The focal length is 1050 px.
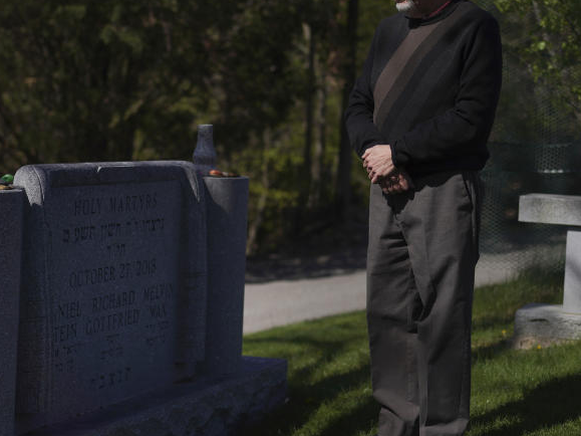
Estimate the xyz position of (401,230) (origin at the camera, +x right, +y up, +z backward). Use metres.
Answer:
(0.46, -0.05, -4.31)

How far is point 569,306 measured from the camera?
6359 mm

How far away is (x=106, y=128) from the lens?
43.2 ft

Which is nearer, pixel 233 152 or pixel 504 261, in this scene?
pixel 504 261

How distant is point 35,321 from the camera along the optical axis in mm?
4304

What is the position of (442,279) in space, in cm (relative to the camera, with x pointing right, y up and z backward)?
(61, -25, -418)

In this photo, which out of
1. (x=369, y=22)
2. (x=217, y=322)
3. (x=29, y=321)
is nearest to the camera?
(x=29, y=321)

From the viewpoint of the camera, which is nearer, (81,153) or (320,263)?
(81,153)

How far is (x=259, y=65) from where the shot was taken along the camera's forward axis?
1407 centimetres

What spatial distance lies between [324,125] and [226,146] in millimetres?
5175

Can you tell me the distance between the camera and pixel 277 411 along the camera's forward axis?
5.77 meters

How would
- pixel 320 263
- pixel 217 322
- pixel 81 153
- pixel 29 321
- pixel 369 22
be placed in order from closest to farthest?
1. pixel 29 321
2. pixel 217 322
3. pixel 81 153
4. pixel 320 263
5. pixel 369 22

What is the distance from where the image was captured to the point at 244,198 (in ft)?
18.0

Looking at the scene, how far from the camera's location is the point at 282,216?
17757mm

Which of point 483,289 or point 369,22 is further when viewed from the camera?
point 369,22

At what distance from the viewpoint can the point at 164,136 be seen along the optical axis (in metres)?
13.9

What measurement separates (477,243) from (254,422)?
190 centimetres

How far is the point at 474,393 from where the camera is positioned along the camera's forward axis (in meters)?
5.49

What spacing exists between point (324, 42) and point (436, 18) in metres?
13.3

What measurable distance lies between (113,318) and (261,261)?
37.3 feet

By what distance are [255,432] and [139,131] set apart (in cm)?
956

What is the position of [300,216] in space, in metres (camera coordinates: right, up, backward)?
(0.17, 0.03, -17.95)

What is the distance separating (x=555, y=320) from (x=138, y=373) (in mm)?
2724
